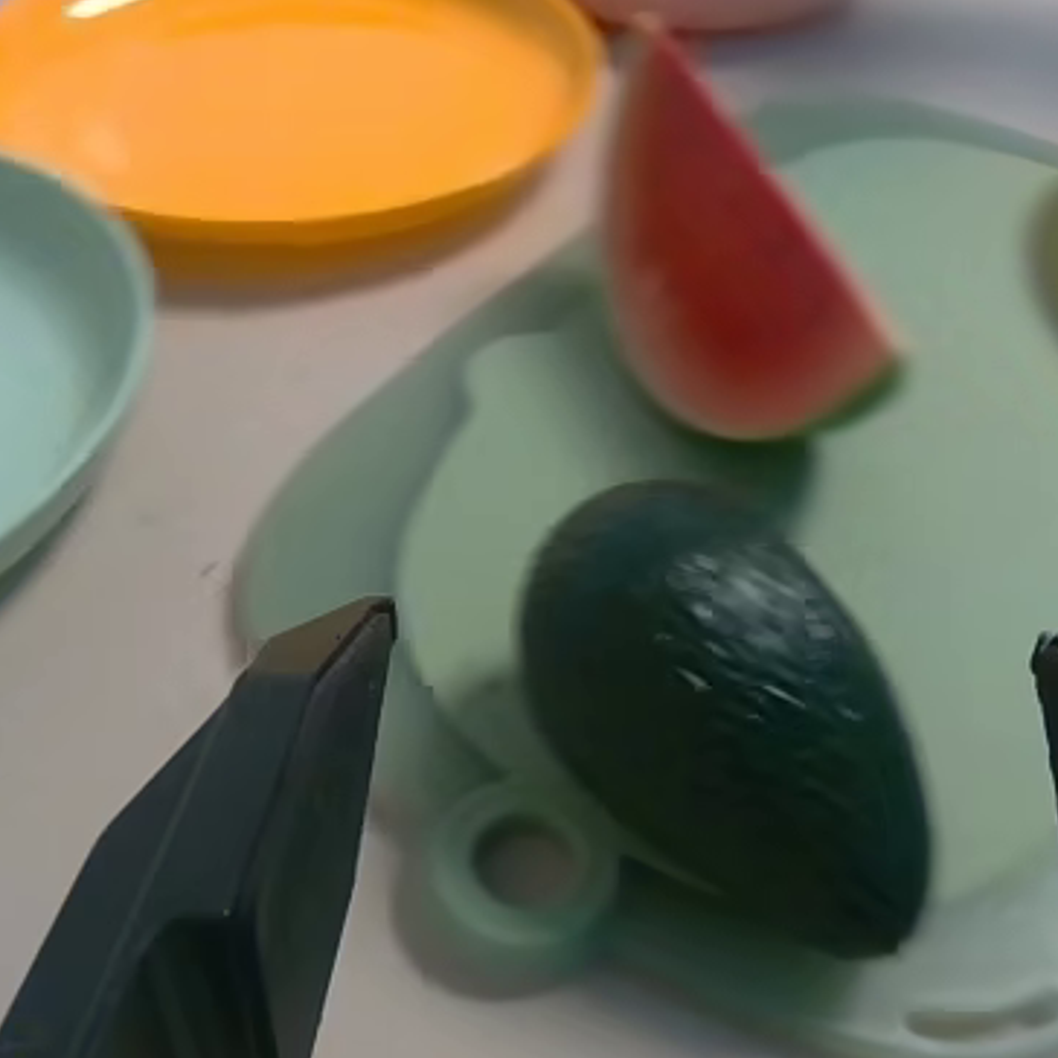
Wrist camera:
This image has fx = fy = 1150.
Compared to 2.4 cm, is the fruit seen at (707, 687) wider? yes
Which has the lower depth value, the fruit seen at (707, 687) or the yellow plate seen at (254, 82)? Depth-wise, of the fruit seen at (707, 687) and the yellow plate seen at (254, 82), the nearer is the fruit.
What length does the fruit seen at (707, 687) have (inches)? In the real world, the longest dimension of the fruit seen at (707, 687) is about 3.5 in.
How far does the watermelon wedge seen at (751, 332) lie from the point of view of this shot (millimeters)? The depth of the watermelon wedge seen at (751, 332) is 252 mm.
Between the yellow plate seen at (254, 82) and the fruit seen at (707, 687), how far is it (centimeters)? In the real scene, the fruit seen at (707, 687) and the yellow plate seen at (254, 82) are separated by 31.8 cm, point to point.
